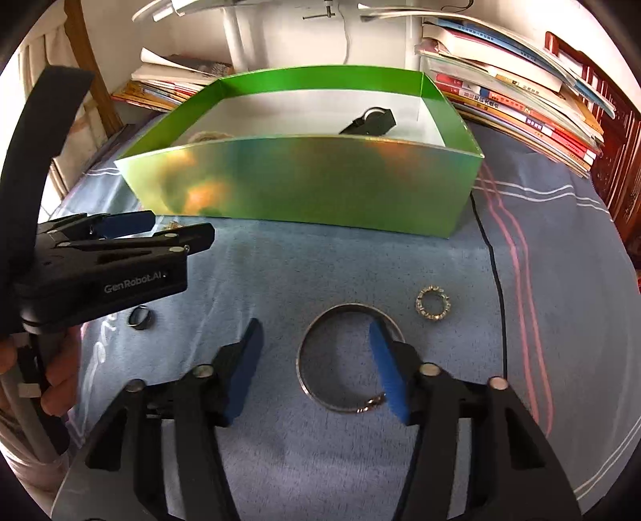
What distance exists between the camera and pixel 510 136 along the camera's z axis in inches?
9.09

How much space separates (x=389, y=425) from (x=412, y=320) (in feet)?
0.20

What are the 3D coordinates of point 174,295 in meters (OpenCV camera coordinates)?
(-0.104, 0.026, 0.158)

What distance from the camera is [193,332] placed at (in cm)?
14.1

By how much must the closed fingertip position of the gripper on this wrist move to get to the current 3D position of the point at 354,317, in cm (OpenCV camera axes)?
(2.1, -0.3, 1.0)

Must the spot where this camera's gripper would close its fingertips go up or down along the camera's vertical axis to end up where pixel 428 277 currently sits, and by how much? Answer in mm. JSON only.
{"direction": "up", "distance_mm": 26}

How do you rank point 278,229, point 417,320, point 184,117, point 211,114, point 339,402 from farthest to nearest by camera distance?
point 211,114, point 184,117, point 278,229, point 417,320, point 339,402

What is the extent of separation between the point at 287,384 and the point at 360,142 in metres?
0.13

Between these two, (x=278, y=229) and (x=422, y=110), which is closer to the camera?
(x=278, y=229)

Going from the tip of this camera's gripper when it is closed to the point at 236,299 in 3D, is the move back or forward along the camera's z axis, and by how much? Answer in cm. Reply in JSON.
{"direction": "forward", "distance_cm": 2.3}

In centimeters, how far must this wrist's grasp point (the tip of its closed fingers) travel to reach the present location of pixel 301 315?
1.8

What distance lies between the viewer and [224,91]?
269mm

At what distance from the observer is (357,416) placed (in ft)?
0.35

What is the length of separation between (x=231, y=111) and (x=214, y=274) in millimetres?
262

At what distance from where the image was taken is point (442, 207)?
139mm

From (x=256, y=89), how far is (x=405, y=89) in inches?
7.56

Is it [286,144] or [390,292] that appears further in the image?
[390,292]

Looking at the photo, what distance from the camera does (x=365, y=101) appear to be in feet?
0.85

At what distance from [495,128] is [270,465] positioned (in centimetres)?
42.0

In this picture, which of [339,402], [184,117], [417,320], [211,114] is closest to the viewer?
[339,402]

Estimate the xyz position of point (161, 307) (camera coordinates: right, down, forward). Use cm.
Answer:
(-11.4, 3.4, 15.3)

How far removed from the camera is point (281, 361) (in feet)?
0.42

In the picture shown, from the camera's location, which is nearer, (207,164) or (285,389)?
(285,389)

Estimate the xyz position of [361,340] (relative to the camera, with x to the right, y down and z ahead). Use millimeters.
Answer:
(25, 45, 132)

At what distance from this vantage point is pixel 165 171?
153 millimetres

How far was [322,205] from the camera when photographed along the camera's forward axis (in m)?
0.16

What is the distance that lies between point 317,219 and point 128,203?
0.24 metres
